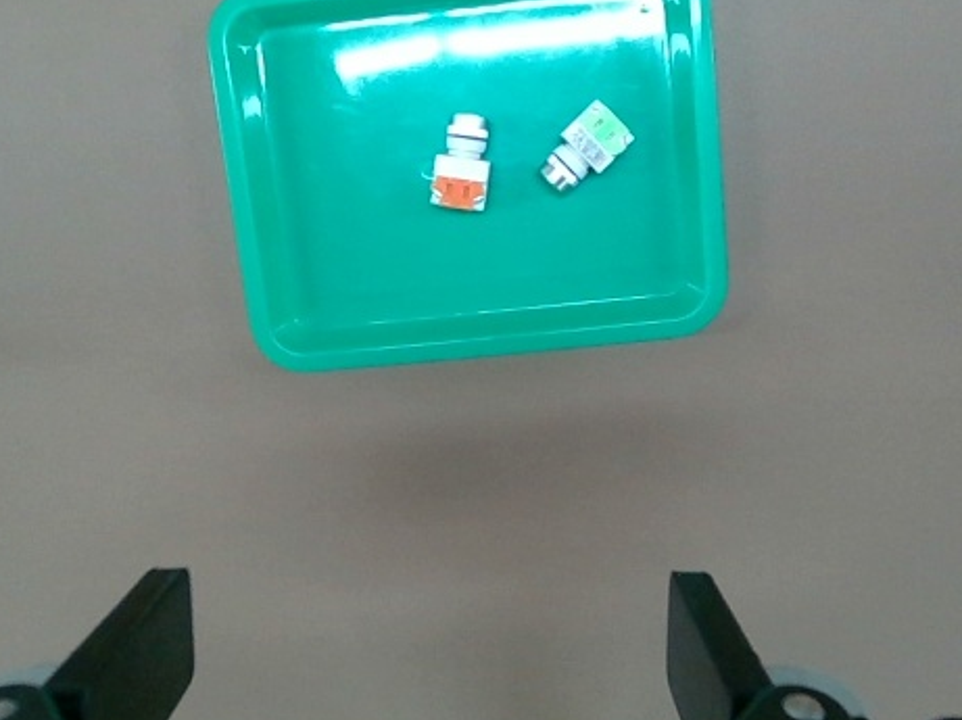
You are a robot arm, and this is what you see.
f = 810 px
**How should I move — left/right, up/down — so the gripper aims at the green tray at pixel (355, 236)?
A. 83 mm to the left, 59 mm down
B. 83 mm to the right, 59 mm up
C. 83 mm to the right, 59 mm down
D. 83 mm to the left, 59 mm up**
D

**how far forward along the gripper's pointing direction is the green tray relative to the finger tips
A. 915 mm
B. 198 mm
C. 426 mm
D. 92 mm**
C

